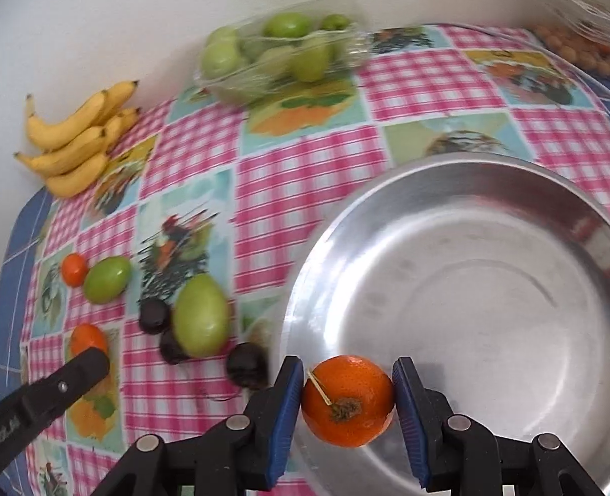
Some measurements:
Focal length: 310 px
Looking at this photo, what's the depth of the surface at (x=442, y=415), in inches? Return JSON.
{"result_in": 3}
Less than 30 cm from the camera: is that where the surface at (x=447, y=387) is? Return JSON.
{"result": true}
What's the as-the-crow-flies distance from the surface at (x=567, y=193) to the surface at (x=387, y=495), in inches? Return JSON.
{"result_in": 8}
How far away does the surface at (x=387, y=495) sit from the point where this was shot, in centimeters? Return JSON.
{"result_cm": 12}
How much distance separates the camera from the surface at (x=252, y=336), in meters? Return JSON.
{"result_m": 0.20}
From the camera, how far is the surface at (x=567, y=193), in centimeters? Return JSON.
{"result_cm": 14}
